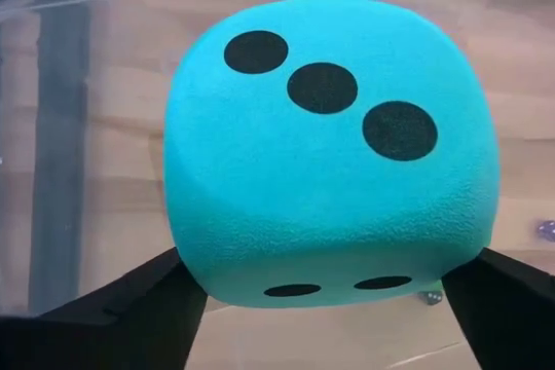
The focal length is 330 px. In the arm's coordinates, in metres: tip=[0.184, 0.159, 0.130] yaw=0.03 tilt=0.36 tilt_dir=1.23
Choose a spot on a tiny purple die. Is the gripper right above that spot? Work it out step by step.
Tiny purple die: at (551, 230)
Going straight down, the gripper lands at: (327, 245)
Gap right in the image ≈ 0.226 m
Gap up in the image ≈ -0.019 m (measured in the arm's xy plane; from this camera angle, the point appears above the landing spot)
Image right, in the arm's axes = (cos(yaw), sin(yaw)) = (cos(0.03), sin(0.03)) = (1.000, 0.030)
Image up, in the arm's axes = (-sin(yaw), cos(yaw)) = (-0.030, 1.000)
Move = gap right · image right + gap up · image up = 0.226 · (1.000, 0.030) + (-0.019) · (-0.030, 1.000) = (0.227, -0.012) m
New position = tip + move = (0.184, 0.159) + (0.227, -0.012) = (0.411, 0.147) m
Distance to move = √(0.227² + (-0.012)²) = 0.227 m
Lined up (within 0.02 m)? 0.227 ≥ 0.02, so no
